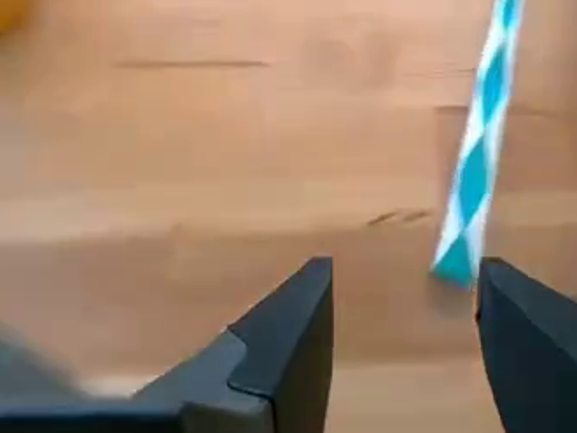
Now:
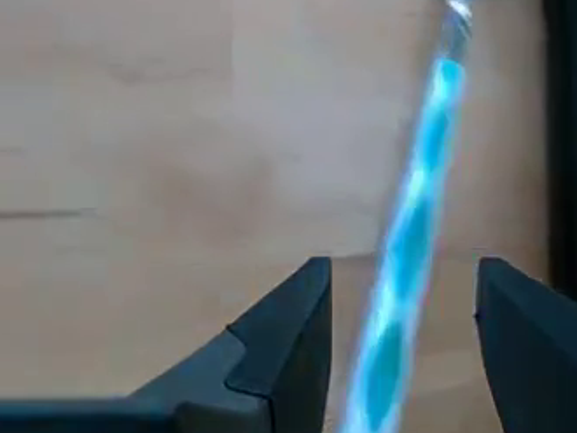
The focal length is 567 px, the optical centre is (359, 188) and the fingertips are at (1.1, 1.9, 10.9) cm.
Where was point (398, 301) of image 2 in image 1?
[484, 123]
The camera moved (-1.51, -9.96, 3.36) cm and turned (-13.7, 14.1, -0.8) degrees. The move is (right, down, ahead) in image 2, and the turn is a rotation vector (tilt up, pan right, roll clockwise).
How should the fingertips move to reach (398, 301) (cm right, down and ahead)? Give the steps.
Match in image 1: (484, 123)
Lens distortion: small
Corrected for the turn = (484, 123) rotated by (13.7, -14.1, 0.8) degrees = (347, -17)
Parallax in y = -17 - 301 = -318 px
Pixels from centre = -17 - 188 = -205 px
Depth = (focal length * move down - pixels from centre * move ahead) / parallax = (567 * (-9.96) - (-205) * 3.36) / (-318) = (-5647.32 - (-688.8)) / (-318) = -4958.52 / (-318) = 15.6 cm
Right of the camera = (x - centre x) * depth / focal length = (398 - 359) * 15.6 / 567 = 1.1 cm
Down from the camera = (y - centre y) * depth / focal length = (301 - 188) * 15.6 / 567 = 3.1 cm
From the fingertips = (right, down, depth) - fingertips = (1.1, 3.1, 15.6) - (1.1, 1.9, 10.9) = (0.0, 1.2, 4.7) cm
Would the fingertips close on that exact spot? no
